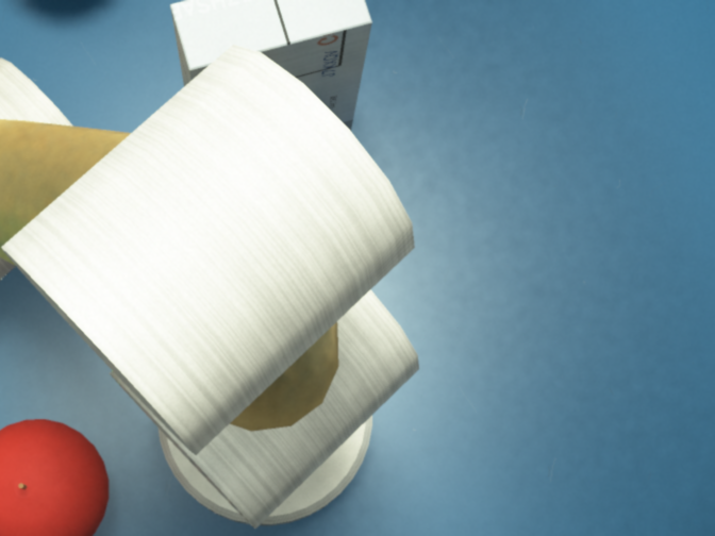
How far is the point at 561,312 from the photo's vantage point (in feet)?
2.537

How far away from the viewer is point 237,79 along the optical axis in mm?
397

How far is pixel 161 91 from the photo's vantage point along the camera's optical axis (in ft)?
2.583

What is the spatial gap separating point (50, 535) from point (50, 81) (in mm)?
278

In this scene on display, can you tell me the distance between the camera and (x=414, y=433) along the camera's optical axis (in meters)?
0.751

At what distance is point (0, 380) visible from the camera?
742 mm

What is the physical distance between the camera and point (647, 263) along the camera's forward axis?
2.571 feet

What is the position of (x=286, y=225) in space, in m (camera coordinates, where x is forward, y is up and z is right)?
(0.384, 0.012, -0.021)

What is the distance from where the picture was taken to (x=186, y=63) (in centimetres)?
62.3

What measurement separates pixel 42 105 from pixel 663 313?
37.7cm

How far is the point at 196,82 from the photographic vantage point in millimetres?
411

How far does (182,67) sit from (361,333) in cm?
22.4

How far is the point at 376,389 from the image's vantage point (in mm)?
539

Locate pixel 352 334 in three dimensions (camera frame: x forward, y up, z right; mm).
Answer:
(524, -27, -2)

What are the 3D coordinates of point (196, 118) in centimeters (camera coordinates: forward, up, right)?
(39.3, 4.5, -4.9)
